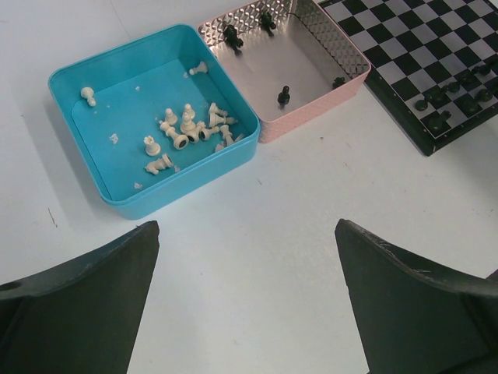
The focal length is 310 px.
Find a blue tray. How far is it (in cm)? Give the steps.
Position in the image: (138, 78)
Opposite edges: (125, 44), (194, 188)
Apparent size = √((194 − 125)² + (188 − 44)²) = 160 px
True size ≈ 19.4 cm
Distance = focal length × true size / apparent size = 310 × 19.4 / 160 = 37.6 cm
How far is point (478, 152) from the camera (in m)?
0.41
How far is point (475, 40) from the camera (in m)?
0.46
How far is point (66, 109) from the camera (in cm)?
35.6
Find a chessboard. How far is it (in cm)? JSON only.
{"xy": [431, 50], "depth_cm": 44.8}
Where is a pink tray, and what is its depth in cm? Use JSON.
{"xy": [308, 52], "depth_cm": 44.4}
